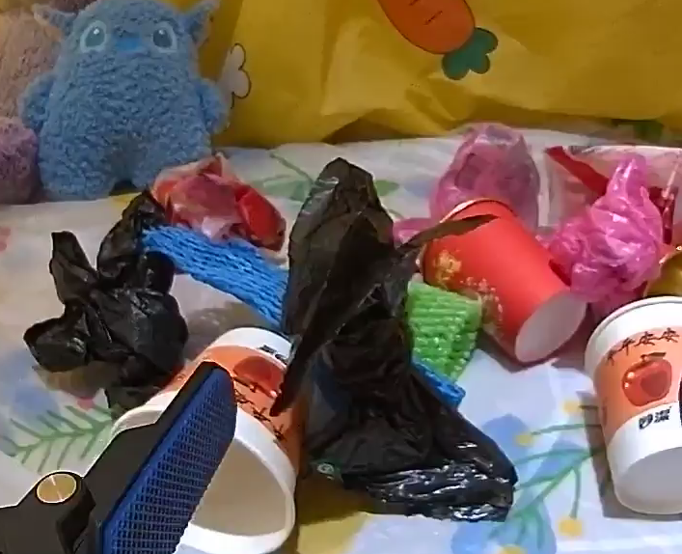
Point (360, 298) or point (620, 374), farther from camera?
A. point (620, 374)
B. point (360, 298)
A
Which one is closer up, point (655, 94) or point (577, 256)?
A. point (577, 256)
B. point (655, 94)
A
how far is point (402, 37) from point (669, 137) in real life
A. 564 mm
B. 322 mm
B
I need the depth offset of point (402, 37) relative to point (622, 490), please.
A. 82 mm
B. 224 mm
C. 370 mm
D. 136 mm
C
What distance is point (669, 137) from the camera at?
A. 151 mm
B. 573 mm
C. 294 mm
B
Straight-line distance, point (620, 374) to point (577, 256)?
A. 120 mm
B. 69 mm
B
